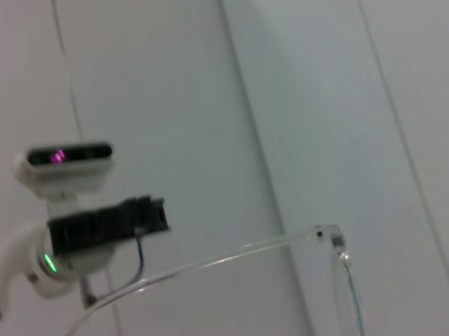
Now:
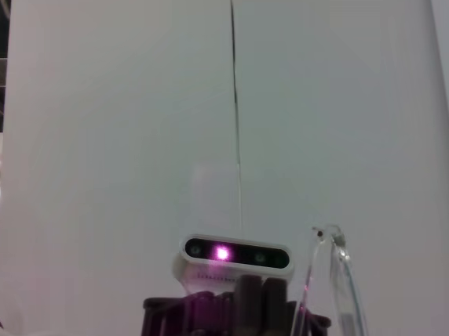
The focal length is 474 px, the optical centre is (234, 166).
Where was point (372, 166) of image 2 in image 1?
[195, 147]
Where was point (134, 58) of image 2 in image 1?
out of view
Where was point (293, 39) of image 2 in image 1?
[114, 43]
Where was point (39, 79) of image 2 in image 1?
out of view
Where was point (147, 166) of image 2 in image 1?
out of view
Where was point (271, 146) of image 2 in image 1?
[108, 139]
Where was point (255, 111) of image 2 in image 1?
[89, 110]
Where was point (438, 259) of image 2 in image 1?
[252, 212]
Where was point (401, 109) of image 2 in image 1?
[211, 98]
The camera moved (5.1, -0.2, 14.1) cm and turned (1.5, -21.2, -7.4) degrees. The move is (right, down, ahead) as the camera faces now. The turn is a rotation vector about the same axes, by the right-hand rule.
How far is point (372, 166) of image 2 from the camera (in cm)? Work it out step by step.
Same point in image 1: (195, 147)
Lens distortion: small
Without the rotation = (195, 147) rotated by (-1.5, 21.2, 7.4) degrees = (376, 166)
Disparity in x = 376 - 372 = 4 px, too small to triangulate
Estimated depth ≈ 82.9 cm
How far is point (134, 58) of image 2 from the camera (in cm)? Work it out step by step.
Same point in image 1: out of view, so can't triangulate
Estimated depth ≈ 84.2 cm
